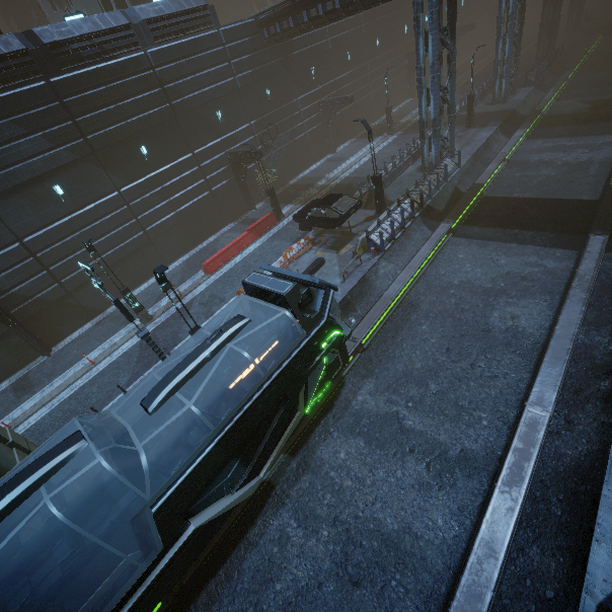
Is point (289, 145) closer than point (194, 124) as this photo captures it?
No

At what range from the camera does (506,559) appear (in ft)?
26.4

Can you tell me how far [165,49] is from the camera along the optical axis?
20.2 m

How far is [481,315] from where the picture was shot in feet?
46.2

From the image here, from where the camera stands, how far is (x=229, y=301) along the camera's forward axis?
18.2 m

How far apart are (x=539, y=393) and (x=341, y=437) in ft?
21.2

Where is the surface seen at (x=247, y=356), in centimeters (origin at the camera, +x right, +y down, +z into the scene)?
(-150, 128, 827)

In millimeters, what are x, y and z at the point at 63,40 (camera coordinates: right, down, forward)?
(-12924, -14157, 16944)

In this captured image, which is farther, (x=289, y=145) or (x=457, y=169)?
(x=289, y=145)

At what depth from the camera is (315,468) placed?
11.1m

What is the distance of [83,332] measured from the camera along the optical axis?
20049 millimetres

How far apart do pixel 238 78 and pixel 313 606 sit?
30.0 m

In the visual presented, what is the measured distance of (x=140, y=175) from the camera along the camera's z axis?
21093mm

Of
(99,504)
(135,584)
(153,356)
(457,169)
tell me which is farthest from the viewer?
(457,169)

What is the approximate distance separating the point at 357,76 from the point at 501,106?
14406 mm

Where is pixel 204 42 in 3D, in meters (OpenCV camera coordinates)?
(-6.93, -17.92, 21.77)

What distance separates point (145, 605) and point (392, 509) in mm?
6687

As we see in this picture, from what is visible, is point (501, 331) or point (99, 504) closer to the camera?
point (99, 504)

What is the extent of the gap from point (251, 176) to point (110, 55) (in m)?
11.7

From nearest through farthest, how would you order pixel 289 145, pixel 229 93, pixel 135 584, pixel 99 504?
pixel 135 584, pixel 99 504, pixel 229 93, pixel 289 145

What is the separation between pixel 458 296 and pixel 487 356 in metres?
3.63

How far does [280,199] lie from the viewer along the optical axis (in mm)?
28061

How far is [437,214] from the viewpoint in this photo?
20.5m
